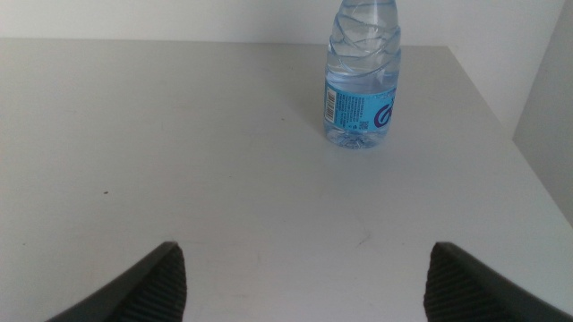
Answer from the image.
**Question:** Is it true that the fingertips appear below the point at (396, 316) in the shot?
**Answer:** No.

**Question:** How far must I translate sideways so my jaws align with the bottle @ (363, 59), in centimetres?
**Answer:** 5.6 centimetres to the right.

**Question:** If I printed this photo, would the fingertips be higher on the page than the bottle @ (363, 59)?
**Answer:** No.

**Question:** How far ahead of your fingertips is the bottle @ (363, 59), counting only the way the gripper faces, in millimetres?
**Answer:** 243 millimetres.

